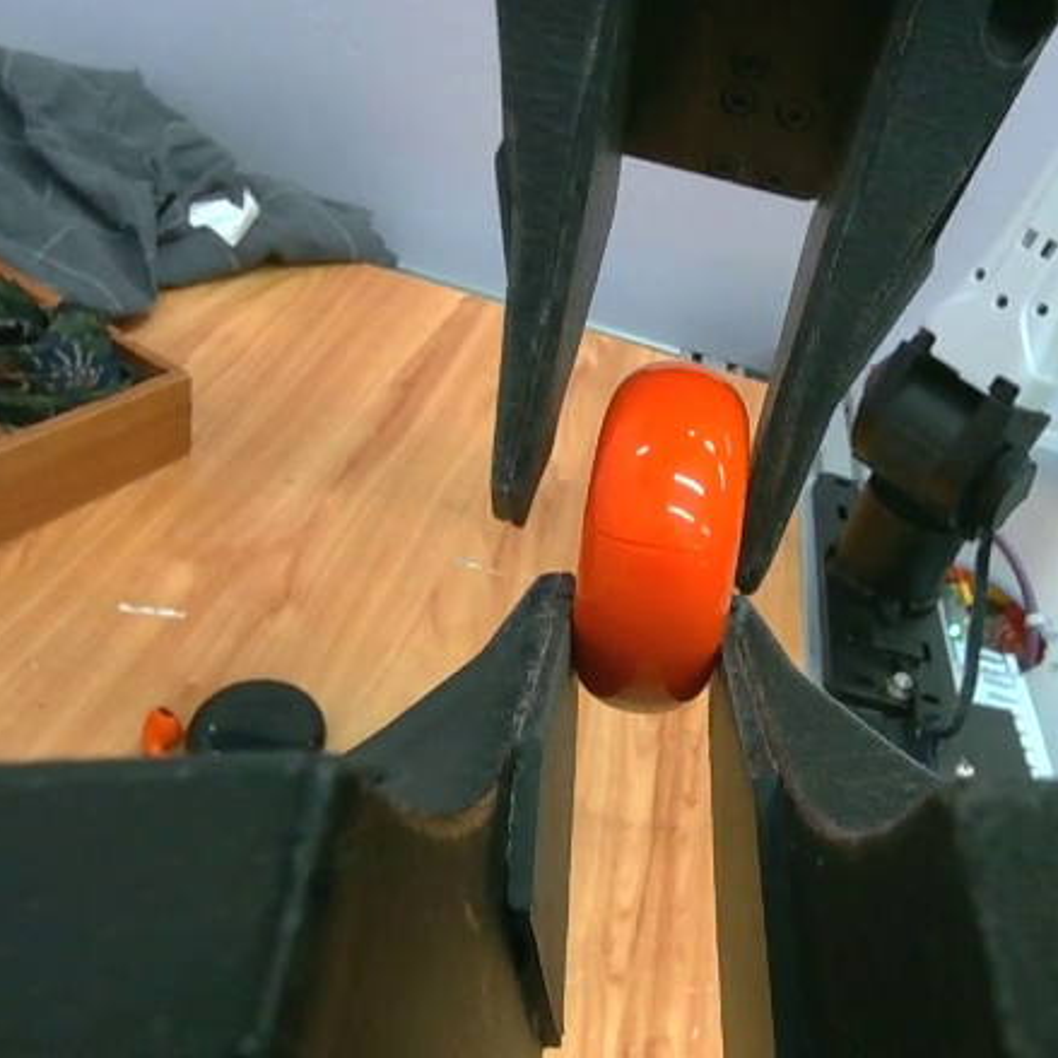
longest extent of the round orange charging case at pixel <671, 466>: 45 mm
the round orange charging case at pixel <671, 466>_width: 19 mm
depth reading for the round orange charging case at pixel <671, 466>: 116 mm
